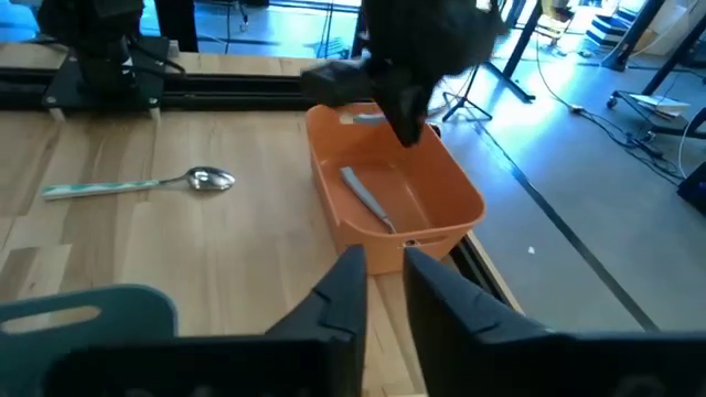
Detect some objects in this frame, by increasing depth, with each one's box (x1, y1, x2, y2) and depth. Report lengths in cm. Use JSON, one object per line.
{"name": "metal spoon", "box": [42, 167, 235, 201], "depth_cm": 40.0}
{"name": "orange plastic bin", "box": [306, 105, 484, 275], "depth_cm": 41.6}
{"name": "grey handled utensil", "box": [340, 167, 396, 234], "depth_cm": 43.6}
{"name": "stack of books", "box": [630, 94, 691, 119], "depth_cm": 265.3}

